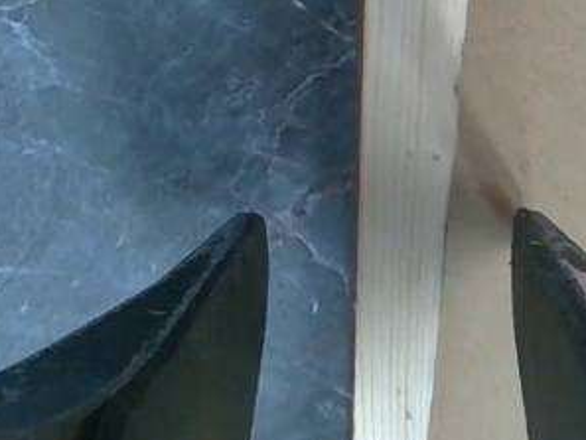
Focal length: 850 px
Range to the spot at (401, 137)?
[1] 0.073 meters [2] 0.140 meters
[2]
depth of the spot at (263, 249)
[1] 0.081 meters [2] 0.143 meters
[2]
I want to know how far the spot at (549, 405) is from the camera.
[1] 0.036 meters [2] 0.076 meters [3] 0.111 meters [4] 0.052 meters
[3]
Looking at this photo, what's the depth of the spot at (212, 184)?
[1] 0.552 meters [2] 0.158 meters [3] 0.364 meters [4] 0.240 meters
[2]
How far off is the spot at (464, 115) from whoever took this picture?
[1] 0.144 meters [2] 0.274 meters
[1]
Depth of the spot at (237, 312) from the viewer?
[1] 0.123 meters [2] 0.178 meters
[1]
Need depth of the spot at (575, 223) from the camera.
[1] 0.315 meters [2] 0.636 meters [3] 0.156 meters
[3]
